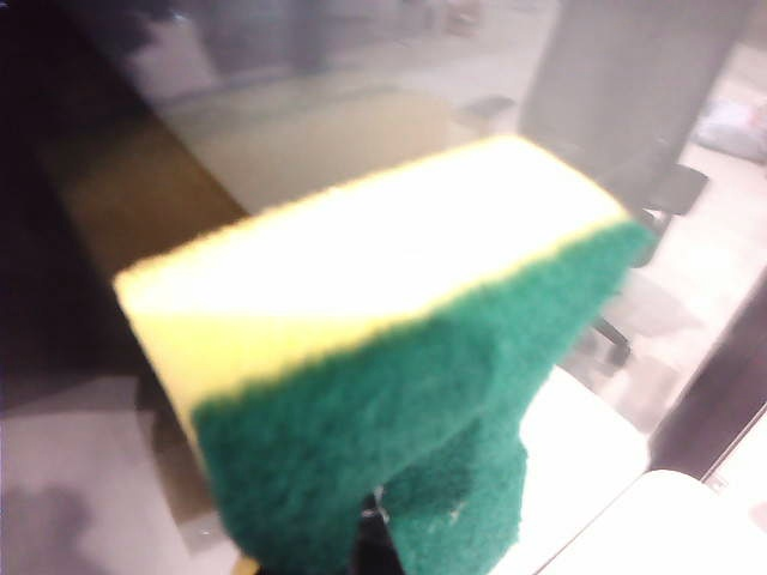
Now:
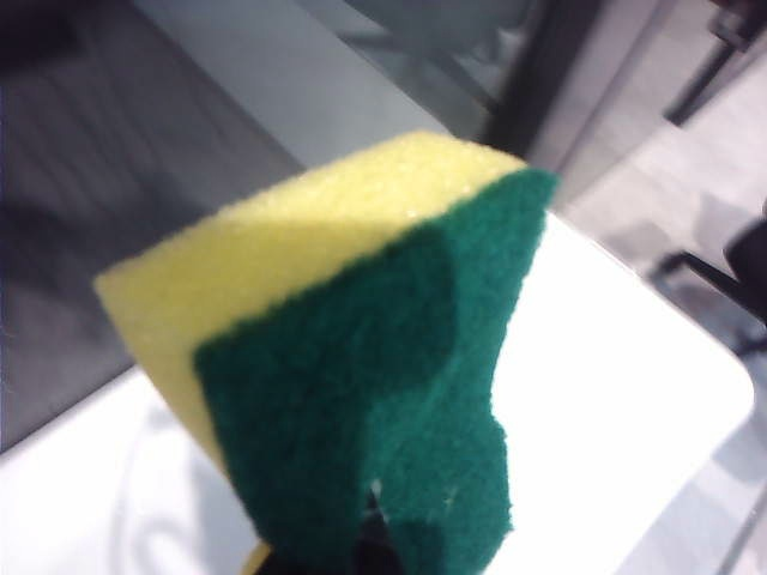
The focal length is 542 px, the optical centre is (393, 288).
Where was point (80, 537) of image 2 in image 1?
out of view
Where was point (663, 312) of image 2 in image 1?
out of view
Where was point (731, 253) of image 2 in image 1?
out of view
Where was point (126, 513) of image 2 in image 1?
out of view
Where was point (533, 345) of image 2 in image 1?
out of view
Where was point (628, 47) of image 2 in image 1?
out of view
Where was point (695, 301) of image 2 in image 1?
out of view
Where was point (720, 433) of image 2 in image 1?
out of view
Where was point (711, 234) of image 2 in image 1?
out of view
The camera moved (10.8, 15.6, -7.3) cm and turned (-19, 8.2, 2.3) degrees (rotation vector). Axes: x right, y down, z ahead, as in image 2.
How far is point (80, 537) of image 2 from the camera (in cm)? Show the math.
Same point in image 1: out of view, so can't triangulate
Estimated depth ~ 44.8 cm
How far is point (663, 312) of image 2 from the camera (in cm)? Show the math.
Same point in image 1: out of view, so can't triangulate
Estimated depth ~ 66.1 cm
